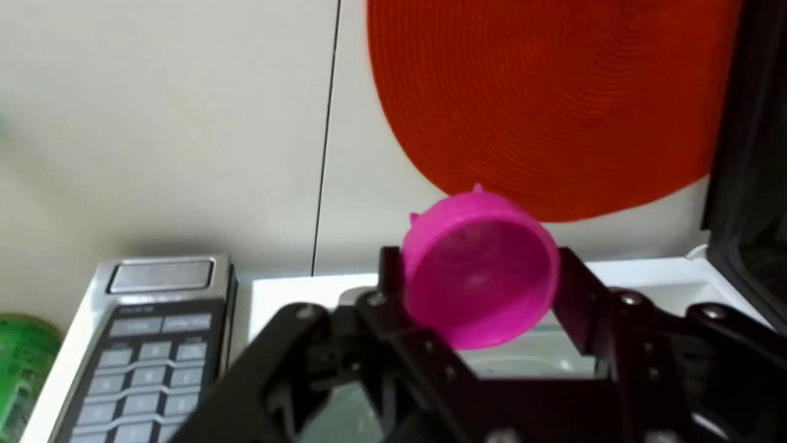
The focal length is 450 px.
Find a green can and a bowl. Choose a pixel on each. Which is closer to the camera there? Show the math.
Green can: at (24, 376), depth ~ 35.2 cm
Bowl: at (483, 307), depth ~ 17.7 cm
Depths: 17.7 < 35.2
Closer to the camera: bowl
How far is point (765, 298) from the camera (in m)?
0.37
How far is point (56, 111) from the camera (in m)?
0.28
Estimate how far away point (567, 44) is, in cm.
29.8
